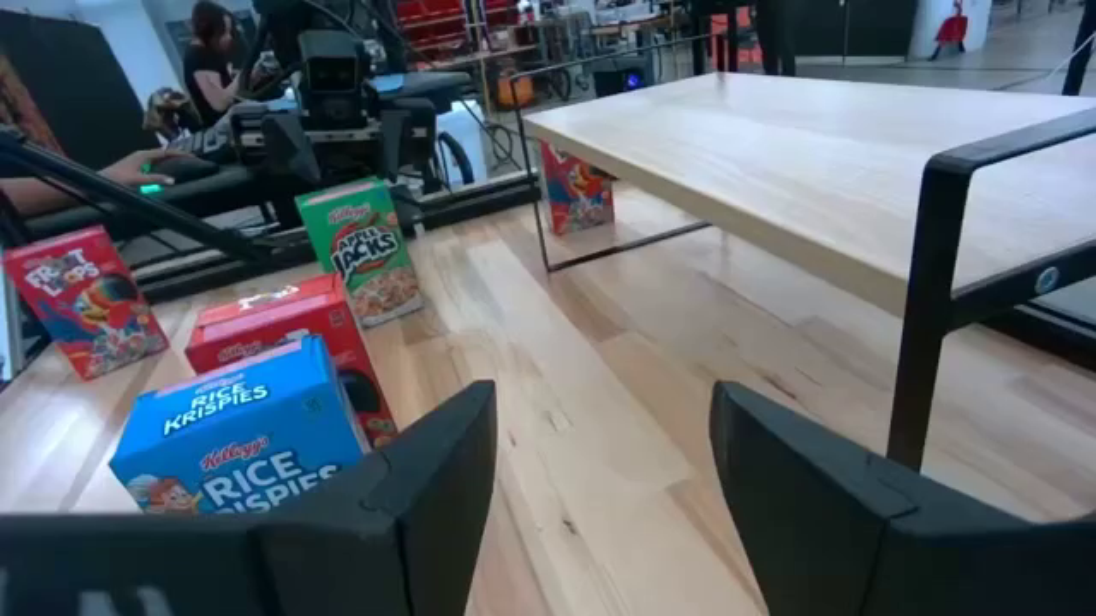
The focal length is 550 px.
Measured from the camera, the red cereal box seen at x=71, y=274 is 49.2 centimetres away.
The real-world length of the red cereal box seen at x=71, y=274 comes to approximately 13.4 centimetres.
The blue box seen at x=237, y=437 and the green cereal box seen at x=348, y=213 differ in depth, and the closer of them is the blue box.
